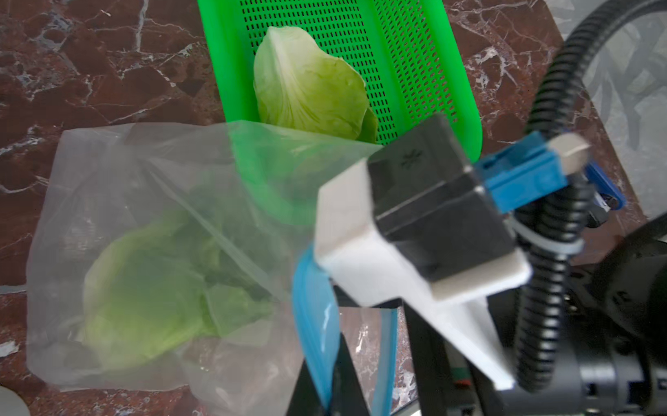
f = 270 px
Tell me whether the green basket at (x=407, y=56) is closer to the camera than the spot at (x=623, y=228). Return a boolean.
True
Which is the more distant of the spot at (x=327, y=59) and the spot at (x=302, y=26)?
The spot at (x=302, y=26).
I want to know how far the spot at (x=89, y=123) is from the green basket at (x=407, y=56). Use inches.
15.4 inches.
